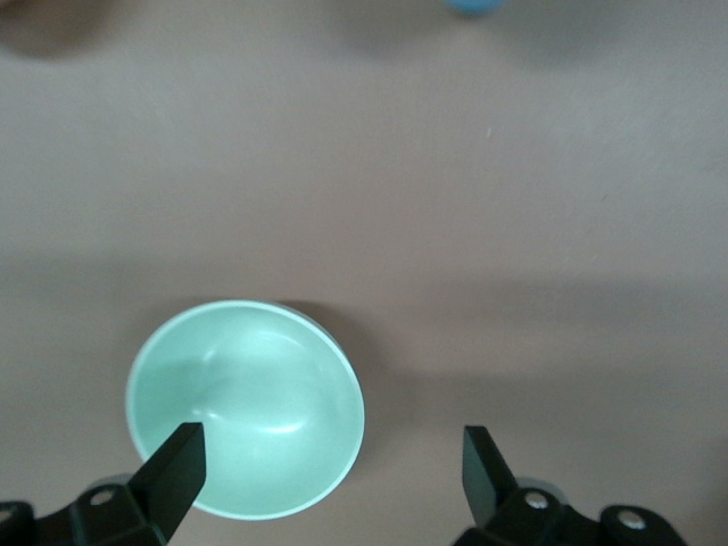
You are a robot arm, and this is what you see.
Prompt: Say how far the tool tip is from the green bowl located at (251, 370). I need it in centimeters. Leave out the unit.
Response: 14.5

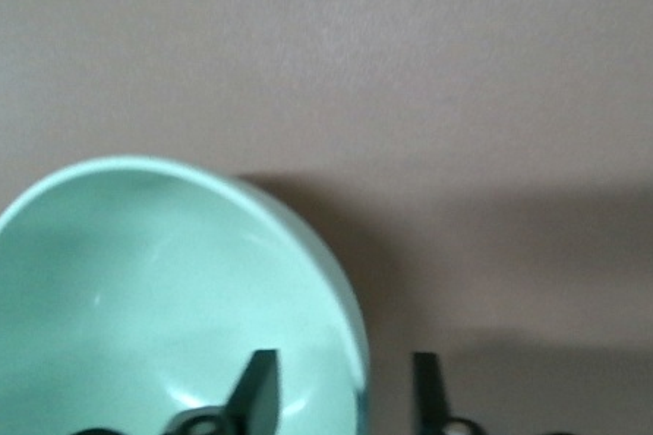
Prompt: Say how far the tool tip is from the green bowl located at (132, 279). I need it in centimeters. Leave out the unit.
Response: 9.6

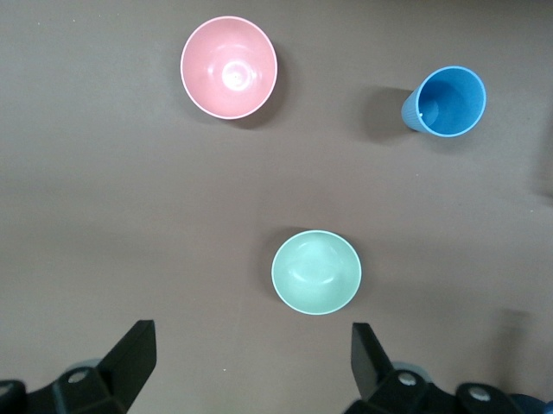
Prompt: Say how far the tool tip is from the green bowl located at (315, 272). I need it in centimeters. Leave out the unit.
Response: 40.0

